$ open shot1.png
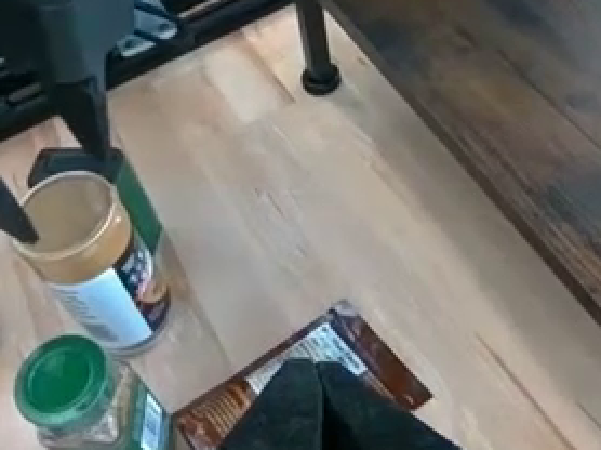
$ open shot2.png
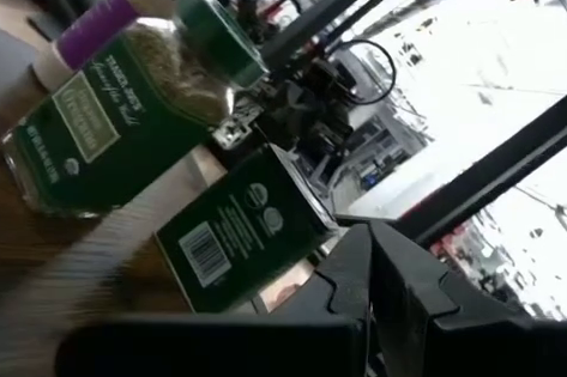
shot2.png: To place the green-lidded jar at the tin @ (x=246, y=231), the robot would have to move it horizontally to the right in the image.
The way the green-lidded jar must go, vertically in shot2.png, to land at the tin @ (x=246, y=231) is down.
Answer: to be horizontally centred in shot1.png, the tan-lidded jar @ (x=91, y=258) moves right.
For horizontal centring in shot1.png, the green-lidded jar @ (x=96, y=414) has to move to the right.
